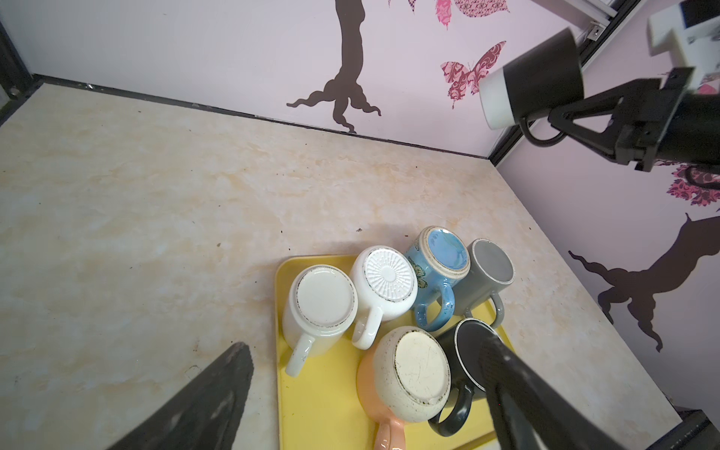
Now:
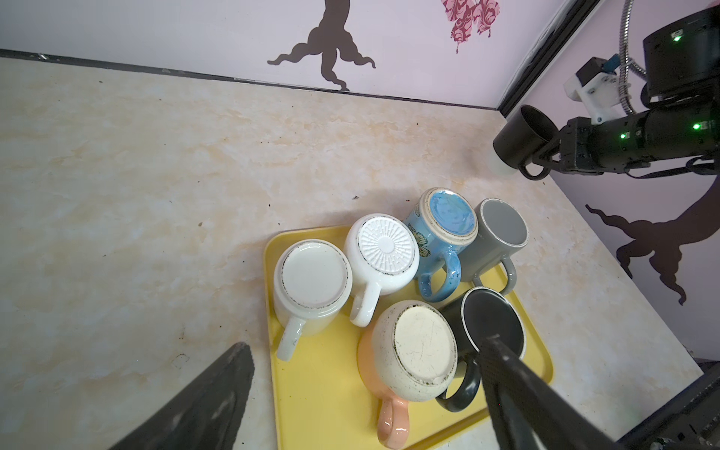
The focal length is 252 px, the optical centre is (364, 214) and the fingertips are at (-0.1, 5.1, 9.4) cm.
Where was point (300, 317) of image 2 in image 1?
[310, 334]
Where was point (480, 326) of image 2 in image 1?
[473, 352]
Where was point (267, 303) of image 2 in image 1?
[277, 323]
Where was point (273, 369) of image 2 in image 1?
[278, 387]
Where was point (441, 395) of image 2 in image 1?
[435, 418]
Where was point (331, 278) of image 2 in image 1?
[340, 300]
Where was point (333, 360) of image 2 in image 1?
[335, 382]
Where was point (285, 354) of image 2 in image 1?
[294, 369]
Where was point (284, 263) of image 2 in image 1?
[299, 284]
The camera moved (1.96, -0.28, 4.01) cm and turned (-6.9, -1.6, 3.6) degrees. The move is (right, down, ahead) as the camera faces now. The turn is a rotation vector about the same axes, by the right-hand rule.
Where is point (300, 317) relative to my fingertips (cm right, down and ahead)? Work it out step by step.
In image 1: (310, 334)
Lens distortion: small
Without the rotation = (310, 334) rotated by (6.9, 1.6, -3.6) degrees = (326, 301)
Disparity in x = 326 - 300 = 26 px
Pixels from centre = 326 - 364 = -38 px
Depth = (focal length * move right - pixels from centre * move ahead) / disparity = (252 * 1.96 - (-38) * 4.01) / 26 = (493.92 - (-152.38)) / 26 = 646.3 / 26 = 24.9 cm
Right of the camera: about -6.3 cm
Down from the camera: about 9.5 cm
Offset = (right, down, depth) - fingertips = (-6.3, 9.5, 24.9) - (-0.1, 5.1, 9.4) = (-6.2, 4.4, 15.5) cm
Would the fingertips close on that exact spot? no
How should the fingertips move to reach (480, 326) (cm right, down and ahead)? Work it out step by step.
In image 1: (473, 352)
Lens distortion: small, but non-square pixels can throw off triangulation
Depth by eye: about 27.2 cm
Right of the camera: about 12.6 cm
Down from the camera: about 11.3 cm
Offset = (right, down, depth) - fingertips = (12.6, 11.3, 27.2) - (-0.1, 5.1, 9.4) = (12.7, 6.2, 17.8) cm
Would the fingertips close on that exact spot? no
